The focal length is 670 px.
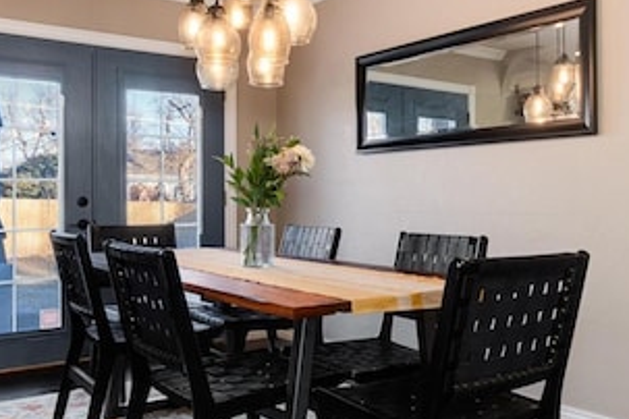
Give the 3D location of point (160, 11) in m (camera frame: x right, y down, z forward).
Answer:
(-1.03, -1.34, 4.66)

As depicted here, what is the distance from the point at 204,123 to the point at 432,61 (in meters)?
1.81

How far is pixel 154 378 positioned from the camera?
2.14 meters

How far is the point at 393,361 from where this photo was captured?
239 centimetres

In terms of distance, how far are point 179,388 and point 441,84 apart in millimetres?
2336

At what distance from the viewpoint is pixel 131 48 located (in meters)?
4.53

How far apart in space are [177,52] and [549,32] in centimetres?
259

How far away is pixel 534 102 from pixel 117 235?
217 centimetres

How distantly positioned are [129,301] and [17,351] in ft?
8.07

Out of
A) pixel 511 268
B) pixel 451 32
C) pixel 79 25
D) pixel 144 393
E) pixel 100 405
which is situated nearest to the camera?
pixel 511 268

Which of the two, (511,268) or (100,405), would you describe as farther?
(100,405)

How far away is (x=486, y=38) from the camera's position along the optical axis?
3.40 meters

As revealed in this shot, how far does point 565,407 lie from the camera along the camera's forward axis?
3.05 meters

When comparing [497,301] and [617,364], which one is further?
[617,364]

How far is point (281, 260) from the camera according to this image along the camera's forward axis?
3.03 metres

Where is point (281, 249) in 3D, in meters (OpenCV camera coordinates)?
(-0.16, 0.21, 3.55)

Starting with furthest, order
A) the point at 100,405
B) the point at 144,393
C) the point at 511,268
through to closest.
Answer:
1. the point at 100,405
2. the point at 144,393
3. the point at 511,268

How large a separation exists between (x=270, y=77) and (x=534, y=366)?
1676mm

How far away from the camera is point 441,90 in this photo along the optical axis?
3683 mm

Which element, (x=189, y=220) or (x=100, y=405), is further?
(x=189, y=220)

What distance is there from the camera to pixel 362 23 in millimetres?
4313

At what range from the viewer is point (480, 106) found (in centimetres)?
344

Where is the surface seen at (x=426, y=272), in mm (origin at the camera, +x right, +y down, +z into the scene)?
(448, 249, 2638)
